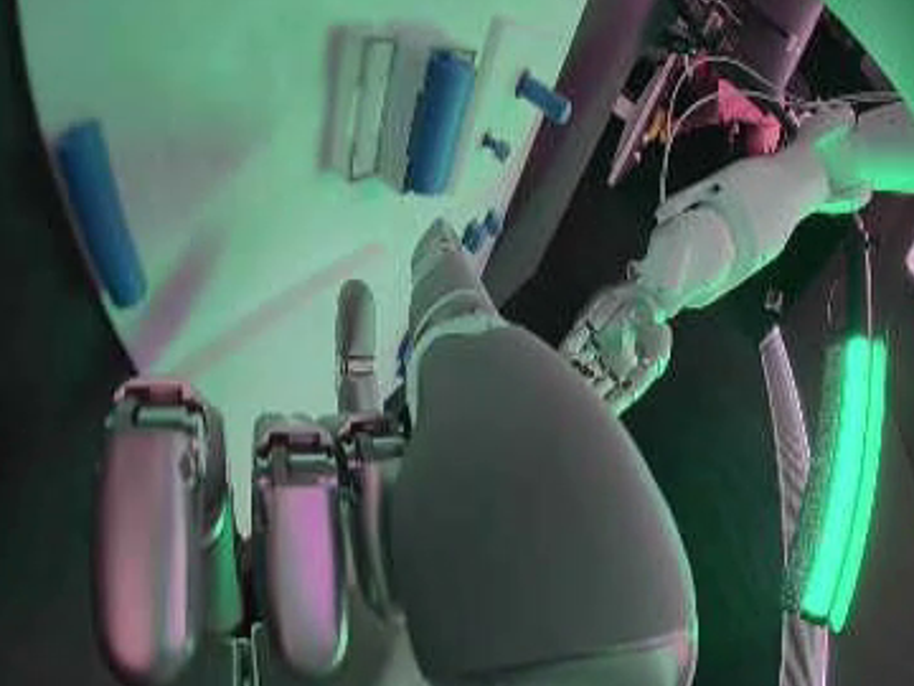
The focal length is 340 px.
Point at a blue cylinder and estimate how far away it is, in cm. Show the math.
Pixel: (440, 113)
Edges: (421, 191), (455, 55)
Size in the image = √((455 - 421)² + (191 - 55)²) = 140 px
Physical size ≈ 5.9 cm
Depth = focal length × physical size / size in the image = 340 × 5.9 / 140 = 14.3 cm
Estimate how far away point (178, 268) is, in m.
0.113
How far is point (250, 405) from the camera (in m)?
0.199
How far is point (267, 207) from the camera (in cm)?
13.4
